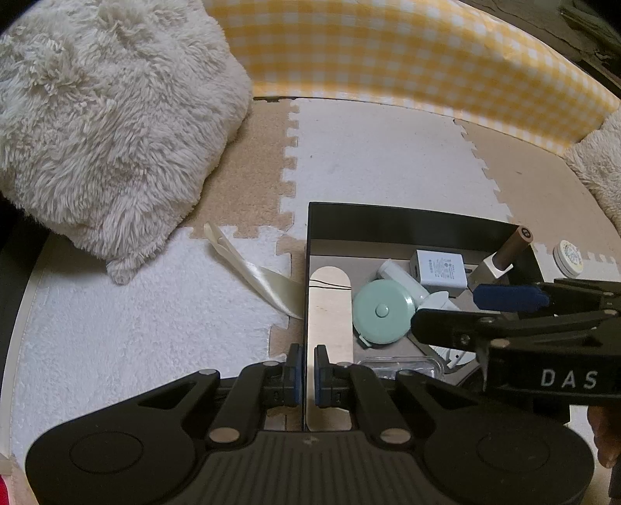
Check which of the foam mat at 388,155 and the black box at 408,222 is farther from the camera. The foam mat.
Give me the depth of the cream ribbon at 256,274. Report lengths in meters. 0.228 m.
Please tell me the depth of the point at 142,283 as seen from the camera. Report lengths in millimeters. 238 mm.
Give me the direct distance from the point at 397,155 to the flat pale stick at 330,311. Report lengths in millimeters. 244 mm.
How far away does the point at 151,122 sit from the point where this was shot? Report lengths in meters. 0.189 m.
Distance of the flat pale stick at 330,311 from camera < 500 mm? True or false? True.
